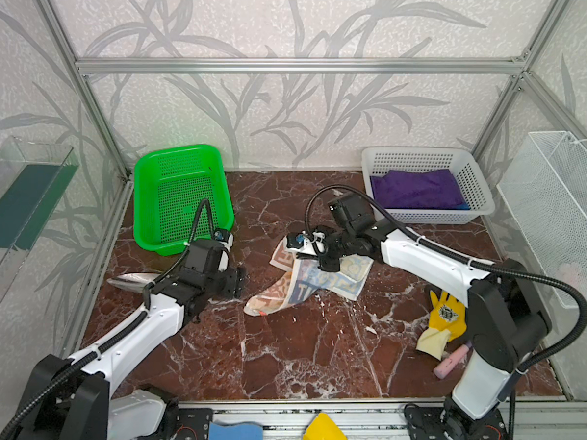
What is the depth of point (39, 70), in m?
0.857
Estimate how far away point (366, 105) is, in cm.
109.9
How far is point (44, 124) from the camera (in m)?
0.881
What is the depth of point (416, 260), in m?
0.591
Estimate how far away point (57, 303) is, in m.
0.925
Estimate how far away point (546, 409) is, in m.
0.786
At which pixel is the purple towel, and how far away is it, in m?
(435, 187), 1.152 m
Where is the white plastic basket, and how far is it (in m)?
(459, 160), 1.171 m
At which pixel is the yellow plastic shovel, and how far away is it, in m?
(325, 439), 0.729 m
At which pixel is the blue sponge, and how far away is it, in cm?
(227, 439), 71.3 cm
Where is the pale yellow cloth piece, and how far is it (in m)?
(432, 341), 0.846 m
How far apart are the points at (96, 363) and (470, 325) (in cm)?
50.0
